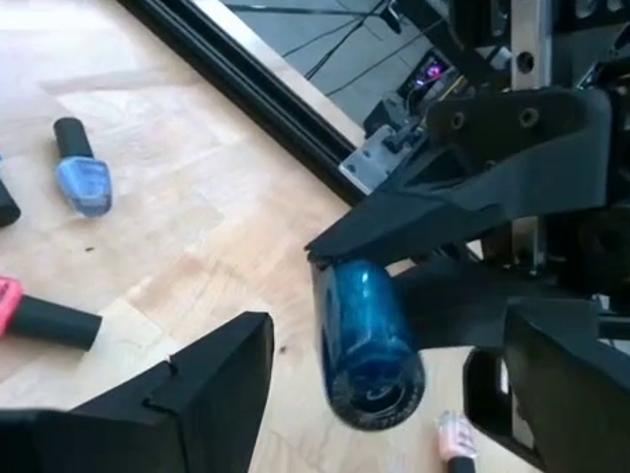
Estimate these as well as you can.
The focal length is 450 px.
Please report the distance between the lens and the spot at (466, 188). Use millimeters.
111 mm
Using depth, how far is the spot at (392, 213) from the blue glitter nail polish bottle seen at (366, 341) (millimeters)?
40 mm
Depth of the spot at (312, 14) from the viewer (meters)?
4.127 m
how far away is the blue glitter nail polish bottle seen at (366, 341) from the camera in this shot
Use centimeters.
8.4 cm
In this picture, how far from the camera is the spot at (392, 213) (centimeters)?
11.3 cm
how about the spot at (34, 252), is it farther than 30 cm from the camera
no
